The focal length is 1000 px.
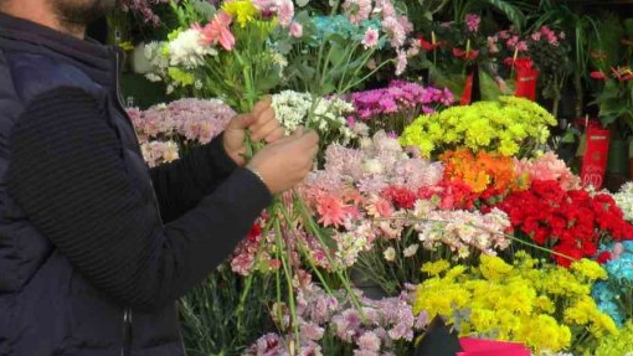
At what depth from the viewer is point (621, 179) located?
4.59 metres

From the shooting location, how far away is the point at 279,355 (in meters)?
2.24

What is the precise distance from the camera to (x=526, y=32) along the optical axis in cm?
450

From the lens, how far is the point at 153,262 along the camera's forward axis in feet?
4.88

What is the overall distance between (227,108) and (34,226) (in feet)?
5.21

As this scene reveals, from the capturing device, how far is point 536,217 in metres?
2.63

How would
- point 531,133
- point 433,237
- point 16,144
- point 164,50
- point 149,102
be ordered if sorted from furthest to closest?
point 149,102
point 531,133
point 433,237
point 164,50
point 16,144

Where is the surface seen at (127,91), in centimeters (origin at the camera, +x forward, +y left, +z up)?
(385, 72, 33)

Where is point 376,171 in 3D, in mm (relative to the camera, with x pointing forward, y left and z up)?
(2752, -167, 17)

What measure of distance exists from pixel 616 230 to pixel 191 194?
1.26 metres

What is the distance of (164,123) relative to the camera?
2912 millimetres

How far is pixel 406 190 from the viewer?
2.68 meters

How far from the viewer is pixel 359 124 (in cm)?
309

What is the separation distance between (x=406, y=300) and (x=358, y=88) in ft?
5.81

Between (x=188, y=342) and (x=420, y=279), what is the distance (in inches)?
25.9

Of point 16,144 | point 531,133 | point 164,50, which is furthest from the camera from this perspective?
point 531,133

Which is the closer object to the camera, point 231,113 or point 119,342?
point 119,342

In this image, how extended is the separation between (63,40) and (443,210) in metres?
1.37

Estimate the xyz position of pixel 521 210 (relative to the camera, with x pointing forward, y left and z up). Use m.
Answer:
(2.68, -0.56, -0.09)

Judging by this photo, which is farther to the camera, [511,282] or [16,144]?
[511,282]

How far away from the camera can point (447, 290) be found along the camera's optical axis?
2.30 m

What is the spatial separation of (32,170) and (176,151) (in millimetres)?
1380
